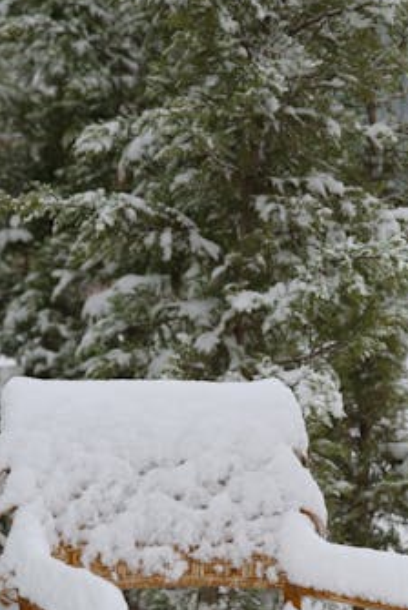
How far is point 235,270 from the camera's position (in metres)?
4.31

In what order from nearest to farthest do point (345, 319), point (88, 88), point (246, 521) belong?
point (246, 521), point (345, 319), point (88, 88)

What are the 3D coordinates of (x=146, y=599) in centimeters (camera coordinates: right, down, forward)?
(-19, 97, 473)

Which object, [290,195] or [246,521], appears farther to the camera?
[290,195]

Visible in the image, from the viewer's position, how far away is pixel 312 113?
428 centimetres

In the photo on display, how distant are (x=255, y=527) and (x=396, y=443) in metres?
2.01

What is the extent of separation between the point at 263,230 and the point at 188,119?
378mm

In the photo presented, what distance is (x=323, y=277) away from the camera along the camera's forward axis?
159 inches

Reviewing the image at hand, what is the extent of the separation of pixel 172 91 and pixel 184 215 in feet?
1.65

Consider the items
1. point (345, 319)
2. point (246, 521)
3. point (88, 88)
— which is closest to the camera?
point (246, 521)

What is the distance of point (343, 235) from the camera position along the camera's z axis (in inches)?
165

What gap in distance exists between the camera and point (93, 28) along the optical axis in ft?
16.9

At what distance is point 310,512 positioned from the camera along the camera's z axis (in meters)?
2.84

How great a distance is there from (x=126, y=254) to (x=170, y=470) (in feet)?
5.95

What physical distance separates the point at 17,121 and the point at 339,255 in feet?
6.91

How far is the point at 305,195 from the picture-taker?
428cm

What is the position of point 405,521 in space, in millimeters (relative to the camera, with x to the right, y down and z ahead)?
(658, 706, 4702)

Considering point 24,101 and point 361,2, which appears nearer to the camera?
point 361,2

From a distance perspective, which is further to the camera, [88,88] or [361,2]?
[88,88]

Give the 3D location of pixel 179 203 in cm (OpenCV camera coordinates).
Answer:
(-7, -31, 450)

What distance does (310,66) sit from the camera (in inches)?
166

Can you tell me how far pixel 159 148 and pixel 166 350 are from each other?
0.66m

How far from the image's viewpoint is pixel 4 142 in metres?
5.84
